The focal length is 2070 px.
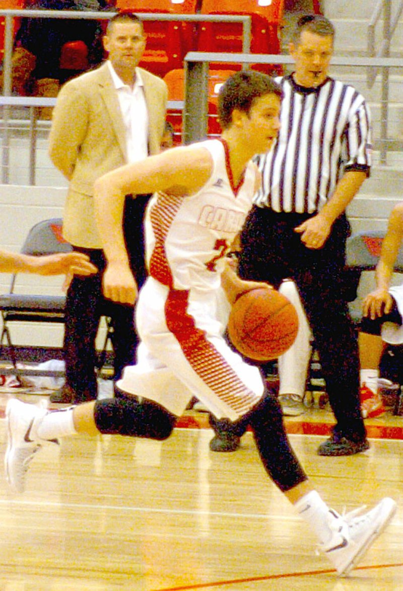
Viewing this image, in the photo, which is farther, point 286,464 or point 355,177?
point 355,177

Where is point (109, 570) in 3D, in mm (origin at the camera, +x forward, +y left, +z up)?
(6305, 280, -838)

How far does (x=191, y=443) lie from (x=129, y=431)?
125 inches

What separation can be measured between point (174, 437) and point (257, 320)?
10.0 ft

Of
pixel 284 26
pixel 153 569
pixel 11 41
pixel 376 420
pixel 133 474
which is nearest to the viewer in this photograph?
pixel 153 569

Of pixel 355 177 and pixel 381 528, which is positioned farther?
pixel 355 177

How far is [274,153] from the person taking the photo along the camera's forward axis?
33.0ft

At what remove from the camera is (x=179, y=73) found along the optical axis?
16.4 m

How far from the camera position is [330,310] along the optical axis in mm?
9679

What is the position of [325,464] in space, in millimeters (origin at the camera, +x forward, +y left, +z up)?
(9474, -568, -776)

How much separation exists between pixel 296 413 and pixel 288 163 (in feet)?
6.98

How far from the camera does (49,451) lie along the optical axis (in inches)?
380

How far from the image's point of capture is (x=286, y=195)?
32.3 ft

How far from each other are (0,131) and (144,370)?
956cm

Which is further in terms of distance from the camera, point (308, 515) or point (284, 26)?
point (284, 26)

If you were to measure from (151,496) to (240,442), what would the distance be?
2.24 m

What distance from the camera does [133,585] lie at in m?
6.05

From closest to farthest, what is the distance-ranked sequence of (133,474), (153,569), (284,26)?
(153,569), (133,474), (284,26)

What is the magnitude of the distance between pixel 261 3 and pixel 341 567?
11785 millimetres

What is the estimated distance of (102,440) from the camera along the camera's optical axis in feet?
33.7

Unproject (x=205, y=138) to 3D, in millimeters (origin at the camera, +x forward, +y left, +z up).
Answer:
(13095, -24, 996)

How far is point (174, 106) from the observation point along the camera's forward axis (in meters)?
13.9

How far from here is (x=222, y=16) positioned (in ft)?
46.0
